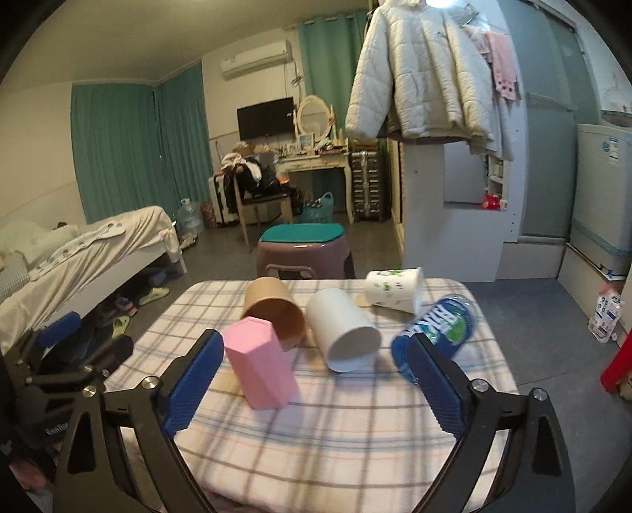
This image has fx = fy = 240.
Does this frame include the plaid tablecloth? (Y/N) Y
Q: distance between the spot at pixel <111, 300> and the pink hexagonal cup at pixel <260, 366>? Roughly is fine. Roughly 1729 mm in a straight line.
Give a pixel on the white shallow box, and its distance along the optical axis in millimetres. No white shallow box in view, so I can't say.
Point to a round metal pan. I don't see the round metal pan anywhere in the frame.
